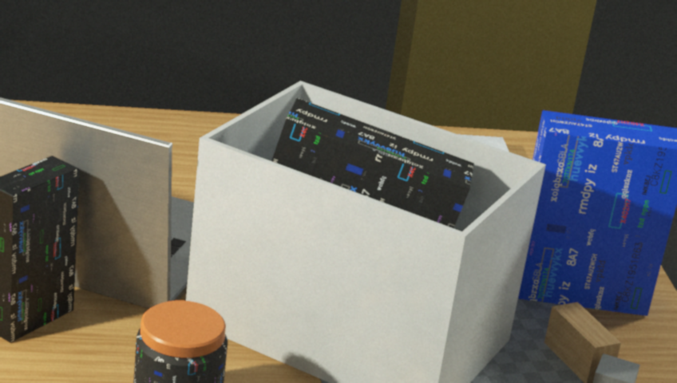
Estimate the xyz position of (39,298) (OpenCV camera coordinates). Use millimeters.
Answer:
(-311, 111, 1506)

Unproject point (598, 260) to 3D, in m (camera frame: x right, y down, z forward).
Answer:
(0.299, 0.079, 1.663)

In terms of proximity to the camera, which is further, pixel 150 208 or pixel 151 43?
pixel 151 43

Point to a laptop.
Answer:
[111,202]

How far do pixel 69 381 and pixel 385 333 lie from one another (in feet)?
1.05

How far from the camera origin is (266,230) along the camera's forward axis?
1.47 m

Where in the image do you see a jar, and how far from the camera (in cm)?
[180, 345], 135.2 cm

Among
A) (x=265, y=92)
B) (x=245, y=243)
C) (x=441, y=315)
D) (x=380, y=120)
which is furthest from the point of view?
(x=265, y=92)

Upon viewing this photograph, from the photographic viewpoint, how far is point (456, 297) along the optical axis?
1.39m

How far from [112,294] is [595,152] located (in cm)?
55.5

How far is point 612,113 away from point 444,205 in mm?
2381

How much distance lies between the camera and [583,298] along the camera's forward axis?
66.41 inches

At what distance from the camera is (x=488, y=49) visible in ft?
10.03

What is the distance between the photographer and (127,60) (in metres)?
3.70

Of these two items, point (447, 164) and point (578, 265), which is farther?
point (578, 265)

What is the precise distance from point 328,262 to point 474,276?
146 mm

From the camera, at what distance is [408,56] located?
3.06 meters

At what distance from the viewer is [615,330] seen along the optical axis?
5.444 ft

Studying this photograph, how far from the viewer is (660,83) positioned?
3997 millimetres
